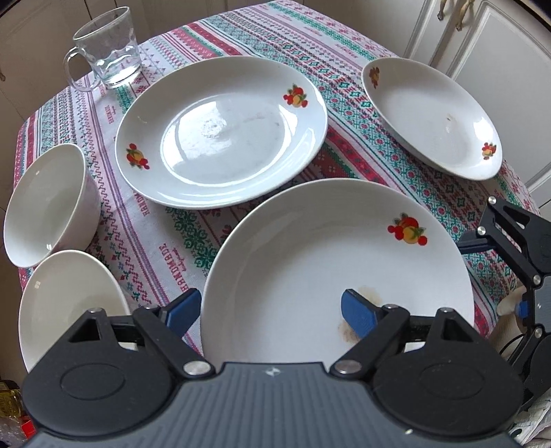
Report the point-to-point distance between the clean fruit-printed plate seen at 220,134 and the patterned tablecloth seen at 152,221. 10.0 cm or so.
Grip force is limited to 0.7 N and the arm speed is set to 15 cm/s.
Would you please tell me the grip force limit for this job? 0.7 N
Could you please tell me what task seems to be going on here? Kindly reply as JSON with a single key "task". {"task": "handling dishes on a table"}
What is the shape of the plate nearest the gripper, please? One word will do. Round
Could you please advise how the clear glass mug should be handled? Gently, as it may break
